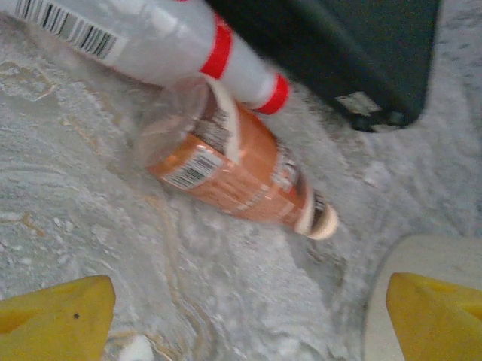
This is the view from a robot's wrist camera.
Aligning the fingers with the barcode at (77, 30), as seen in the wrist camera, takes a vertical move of 0.076 metres up.
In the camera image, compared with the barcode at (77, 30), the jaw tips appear lower.
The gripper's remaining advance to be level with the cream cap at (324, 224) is 0.123 metres.
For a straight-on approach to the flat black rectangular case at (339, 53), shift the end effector 0.061 metres to the right and 0.064 metres up.
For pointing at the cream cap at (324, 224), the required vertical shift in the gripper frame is down.
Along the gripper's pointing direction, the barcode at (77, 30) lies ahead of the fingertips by 0.069 metres.
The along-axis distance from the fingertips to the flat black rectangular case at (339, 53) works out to 0.150 metres.
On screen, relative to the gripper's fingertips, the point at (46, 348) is lower.
